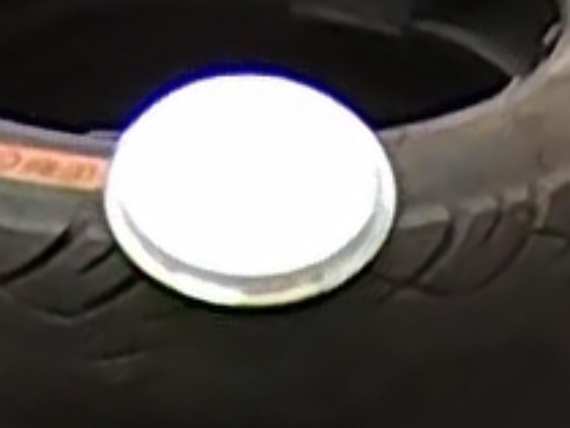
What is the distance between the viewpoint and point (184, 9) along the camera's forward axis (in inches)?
30.74

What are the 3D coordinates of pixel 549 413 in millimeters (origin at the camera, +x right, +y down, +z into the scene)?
(89, 67, 617)

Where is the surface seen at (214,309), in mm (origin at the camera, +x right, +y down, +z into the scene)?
(-19, 26, 505)

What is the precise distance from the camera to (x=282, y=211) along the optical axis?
503 mm

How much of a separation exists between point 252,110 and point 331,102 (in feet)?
0.08

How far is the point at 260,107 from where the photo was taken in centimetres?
51.7

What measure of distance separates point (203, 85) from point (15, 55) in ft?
0.79

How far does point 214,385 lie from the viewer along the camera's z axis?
1.773ft

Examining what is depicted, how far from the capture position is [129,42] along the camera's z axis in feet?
2.54

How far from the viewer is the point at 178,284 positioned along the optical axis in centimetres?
50.0

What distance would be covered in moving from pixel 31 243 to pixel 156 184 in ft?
0.13

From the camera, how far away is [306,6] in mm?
795

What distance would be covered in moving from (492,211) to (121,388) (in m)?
0.12

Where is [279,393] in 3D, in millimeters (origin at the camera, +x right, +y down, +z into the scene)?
(-2, 54, 547)

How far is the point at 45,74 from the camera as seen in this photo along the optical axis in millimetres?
753

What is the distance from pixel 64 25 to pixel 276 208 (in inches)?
10.68

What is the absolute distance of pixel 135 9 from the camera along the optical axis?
765 millimetres
